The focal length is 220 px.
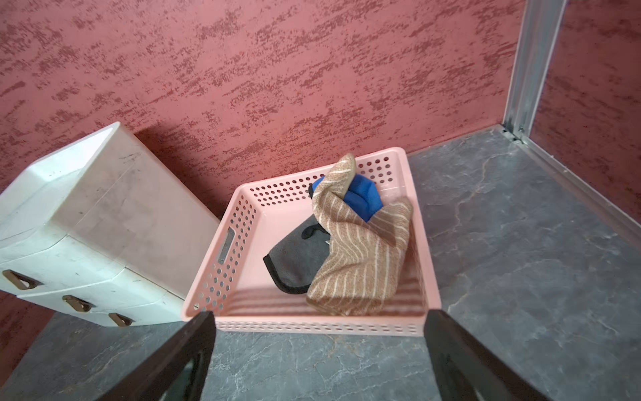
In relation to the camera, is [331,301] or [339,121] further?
[339,121]

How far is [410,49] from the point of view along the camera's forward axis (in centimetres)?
38.6

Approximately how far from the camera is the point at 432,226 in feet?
1.181

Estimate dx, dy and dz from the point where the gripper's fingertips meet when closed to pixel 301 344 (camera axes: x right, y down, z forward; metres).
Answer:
(-0.022, 0.143, 0.222)

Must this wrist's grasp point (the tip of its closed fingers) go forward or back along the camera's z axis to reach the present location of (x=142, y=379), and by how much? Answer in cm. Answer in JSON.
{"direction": "back", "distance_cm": 3.4}

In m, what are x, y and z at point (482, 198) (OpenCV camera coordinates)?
(0.266, 0.002, 0.359)

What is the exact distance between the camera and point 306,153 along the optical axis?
1.661 feet

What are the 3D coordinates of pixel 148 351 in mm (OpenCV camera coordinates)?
(-304, 259, 405)

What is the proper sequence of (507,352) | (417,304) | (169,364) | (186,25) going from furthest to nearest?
(186,25) > (417,304) > (507,352) > (169,364)

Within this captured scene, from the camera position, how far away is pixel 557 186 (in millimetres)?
330

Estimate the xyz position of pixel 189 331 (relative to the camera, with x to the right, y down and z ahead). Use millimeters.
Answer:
(-45, 44, 80)

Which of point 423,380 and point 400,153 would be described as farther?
point 400,153

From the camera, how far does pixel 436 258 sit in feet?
1.070

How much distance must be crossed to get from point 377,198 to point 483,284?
18.7 cm

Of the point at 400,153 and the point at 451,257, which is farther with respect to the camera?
the point at 400,153

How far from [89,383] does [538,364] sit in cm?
67.6

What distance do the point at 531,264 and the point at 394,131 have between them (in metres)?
0.308

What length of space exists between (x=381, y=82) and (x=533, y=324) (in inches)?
15.27

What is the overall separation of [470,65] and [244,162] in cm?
48.1

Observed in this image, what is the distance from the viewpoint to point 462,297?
0.283 meters

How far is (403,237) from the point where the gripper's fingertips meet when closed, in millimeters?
193

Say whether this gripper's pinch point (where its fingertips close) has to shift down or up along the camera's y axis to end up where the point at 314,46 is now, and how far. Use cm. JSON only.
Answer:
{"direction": "up", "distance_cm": 28.5}

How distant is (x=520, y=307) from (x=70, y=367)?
77.5 cm

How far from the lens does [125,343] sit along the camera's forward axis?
17.23 inches

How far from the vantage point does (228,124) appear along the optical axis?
454mm

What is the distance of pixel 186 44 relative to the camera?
0.364m

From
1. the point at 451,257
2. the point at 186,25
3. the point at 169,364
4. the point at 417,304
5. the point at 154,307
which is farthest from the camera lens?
the point at 154,307
